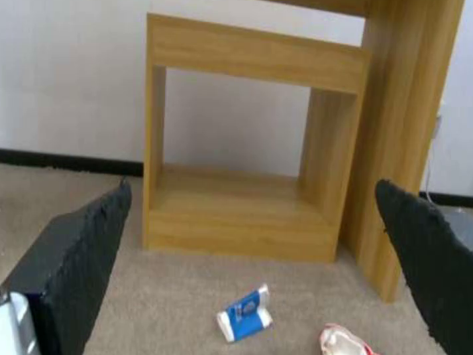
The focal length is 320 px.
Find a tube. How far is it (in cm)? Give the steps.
Location: (246, 313)
Edge pixels: (222, 332), (266, 304)
Apparent size = sqrt((266 - 222)^2 + (332 - 304)^2) = 52 px
Real size: about 11.3 cm
Depth = focal length * real size / apparent size = 320 * 11.3 / 52 = 69.5 cm
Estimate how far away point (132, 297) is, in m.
0.74
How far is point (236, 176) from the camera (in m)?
1.22
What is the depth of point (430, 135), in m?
0.75
